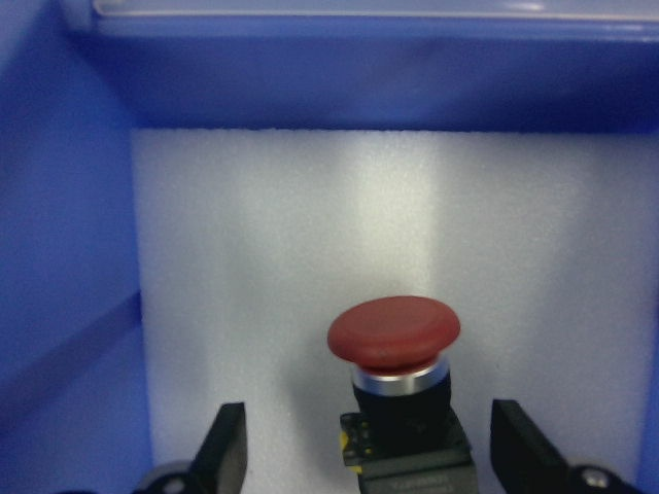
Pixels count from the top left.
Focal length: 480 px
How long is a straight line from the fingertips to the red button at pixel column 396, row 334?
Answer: Around 42 mm.
